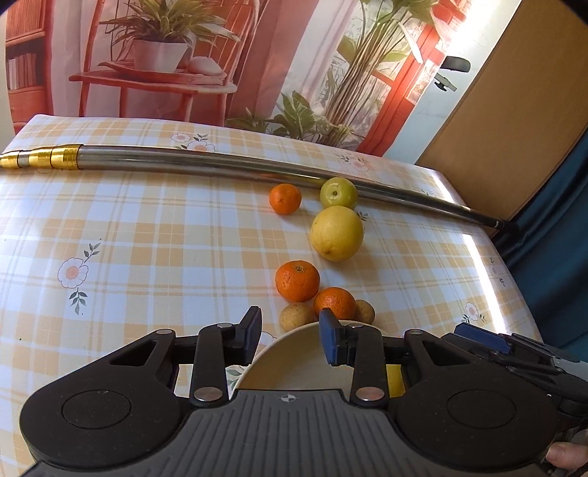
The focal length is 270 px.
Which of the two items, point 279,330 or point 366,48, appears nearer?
point 279,330

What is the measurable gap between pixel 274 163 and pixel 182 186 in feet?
0.371

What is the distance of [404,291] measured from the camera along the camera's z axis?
0.306m

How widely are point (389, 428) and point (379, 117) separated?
2.661ft

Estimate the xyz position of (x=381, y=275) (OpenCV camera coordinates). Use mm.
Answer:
(107, 32, 308)

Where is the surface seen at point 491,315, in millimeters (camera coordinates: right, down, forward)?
(319, 107, 340)

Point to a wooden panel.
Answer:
[514,128]

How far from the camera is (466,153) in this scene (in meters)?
0.578

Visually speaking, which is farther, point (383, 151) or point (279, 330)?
point (383, 151)

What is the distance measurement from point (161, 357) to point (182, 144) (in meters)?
0.334

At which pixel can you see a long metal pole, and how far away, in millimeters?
(220, 161), 299 millimeters

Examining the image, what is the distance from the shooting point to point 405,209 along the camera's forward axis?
0.420m

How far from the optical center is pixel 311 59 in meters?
0.562

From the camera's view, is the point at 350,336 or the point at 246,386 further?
the point at 246,386

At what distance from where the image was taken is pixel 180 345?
8.8 cm

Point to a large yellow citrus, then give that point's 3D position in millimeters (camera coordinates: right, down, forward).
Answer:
(336, 233), at (45, -14, 260)

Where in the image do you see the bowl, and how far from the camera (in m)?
(290, 363), 0.200 m

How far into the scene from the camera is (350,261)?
1.001 feet

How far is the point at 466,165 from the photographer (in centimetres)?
59.4

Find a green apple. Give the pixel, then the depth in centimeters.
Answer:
(338,192), 31.6 centimeters

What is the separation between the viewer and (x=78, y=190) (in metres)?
0.232
